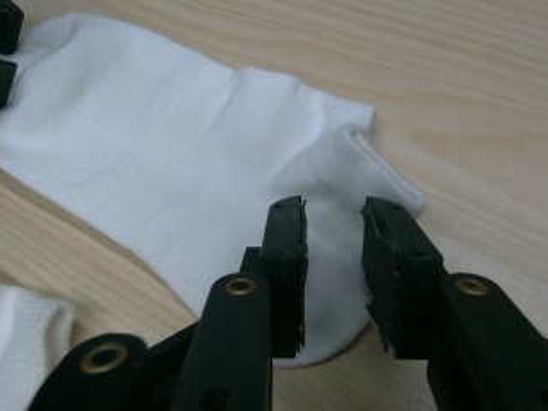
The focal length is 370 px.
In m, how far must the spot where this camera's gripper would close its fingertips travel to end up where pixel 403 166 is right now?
0.037

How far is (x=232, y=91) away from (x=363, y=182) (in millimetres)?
71

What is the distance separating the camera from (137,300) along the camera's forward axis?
115 mm

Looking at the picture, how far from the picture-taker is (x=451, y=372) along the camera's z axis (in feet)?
0.201

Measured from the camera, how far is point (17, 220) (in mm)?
134

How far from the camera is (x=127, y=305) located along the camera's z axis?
11.5 centimetres

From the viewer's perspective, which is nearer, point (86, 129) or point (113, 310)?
point (113, 310)

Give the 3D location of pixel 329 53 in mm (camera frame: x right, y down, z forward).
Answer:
(24, -64, 156)

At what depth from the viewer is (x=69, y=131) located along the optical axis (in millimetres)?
136

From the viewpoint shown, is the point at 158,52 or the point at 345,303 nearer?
the point at 345,303

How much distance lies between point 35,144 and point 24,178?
0.014m

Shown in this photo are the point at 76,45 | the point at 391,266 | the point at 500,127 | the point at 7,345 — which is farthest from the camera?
the point at 76,45

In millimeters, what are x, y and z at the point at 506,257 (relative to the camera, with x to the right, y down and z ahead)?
(70, 16, 107)

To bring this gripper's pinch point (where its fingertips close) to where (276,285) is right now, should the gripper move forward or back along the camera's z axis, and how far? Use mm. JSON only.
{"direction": "back", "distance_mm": 39}

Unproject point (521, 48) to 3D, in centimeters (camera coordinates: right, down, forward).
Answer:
(10.3, -6.5, 14.6)

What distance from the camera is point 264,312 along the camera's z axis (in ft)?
0.204

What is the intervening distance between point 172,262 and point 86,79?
0.275ft

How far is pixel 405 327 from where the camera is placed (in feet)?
0.232

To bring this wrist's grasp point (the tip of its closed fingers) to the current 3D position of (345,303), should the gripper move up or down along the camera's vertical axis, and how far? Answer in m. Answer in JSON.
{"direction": "down", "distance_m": 0.017}

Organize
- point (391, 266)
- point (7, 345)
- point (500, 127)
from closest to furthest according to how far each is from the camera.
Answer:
point (391, 266) < point (7, 345) < point (500, 127)

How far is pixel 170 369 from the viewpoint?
0.206 feet

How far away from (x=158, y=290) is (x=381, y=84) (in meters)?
0.111

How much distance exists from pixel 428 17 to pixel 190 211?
0.136 meters

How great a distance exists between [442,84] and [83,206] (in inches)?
5.51

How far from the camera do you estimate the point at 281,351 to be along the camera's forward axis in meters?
0.074

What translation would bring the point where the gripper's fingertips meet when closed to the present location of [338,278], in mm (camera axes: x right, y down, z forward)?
(-1, 12, -19)

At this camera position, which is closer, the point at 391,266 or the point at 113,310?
the point at 391,266
